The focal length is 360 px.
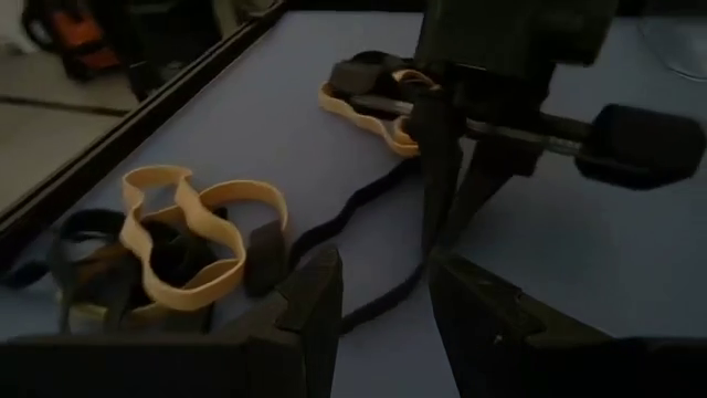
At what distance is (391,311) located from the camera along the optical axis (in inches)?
7.58

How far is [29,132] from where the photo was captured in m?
1.959

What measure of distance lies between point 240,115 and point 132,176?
12.3 cm

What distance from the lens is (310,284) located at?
7.7 centimetres

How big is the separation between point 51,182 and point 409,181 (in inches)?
10.71

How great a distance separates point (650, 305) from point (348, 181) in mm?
192

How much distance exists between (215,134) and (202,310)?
192 mm

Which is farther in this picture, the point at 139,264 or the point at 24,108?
the point at 24,108

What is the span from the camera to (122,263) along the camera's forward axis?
19.9cm

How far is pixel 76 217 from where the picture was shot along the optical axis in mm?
210

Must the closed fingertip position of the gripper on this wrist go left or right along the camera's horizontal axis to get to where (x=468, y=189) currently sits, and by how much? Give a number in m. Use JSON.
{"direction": "right", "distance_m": 0.051}

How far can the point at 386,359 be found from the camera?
17.5cm

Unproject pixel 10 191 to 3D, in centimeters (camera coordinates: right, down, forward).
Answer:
(-156.4, -4.6, 160.2)

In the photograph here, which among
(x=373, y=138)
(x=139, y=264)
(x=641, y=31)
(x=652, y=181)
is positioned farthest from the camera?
(x=641, y=31)

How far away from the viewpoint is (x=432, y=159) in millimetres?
196

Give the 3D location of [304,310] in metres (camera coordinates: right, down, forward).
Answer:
(-0.010, 0.020, 0.066)

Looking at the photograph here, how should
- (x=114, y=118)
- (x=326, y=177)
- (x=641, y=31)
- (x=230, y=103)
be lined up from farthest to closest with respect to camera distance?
(x=114, y=118) > (x=641, y=31) > (x=230, y=103) > (x=326, y=177)

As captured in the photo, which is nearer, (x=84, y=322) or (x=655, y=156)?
(x=655, y=156)

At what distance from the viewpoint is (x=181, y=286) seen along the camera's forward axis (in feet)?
0.623

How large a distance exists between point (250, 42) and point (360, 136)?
26.2 centimetres

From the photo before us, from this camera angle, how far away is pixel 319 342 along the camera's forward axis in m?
0.071

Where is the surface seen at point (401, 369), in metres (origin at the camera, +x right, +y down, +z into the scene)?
(0.022, 0.081, 0.171)

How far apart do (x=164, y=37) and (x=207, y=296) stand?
2212mm

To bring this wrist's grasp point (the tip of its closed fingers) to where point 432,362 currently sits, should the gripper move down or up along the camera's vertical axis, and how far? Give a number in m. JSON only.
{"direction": "down", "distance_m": 0.058}

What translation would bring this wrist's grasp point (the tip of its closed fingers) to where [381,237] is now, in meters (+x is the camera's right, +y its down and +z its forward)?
(0.006, 0.003, 0.119)

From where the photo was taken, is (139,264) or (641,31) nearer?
(139,264)

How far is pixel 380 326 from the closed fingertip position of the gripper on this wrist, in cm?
9.0
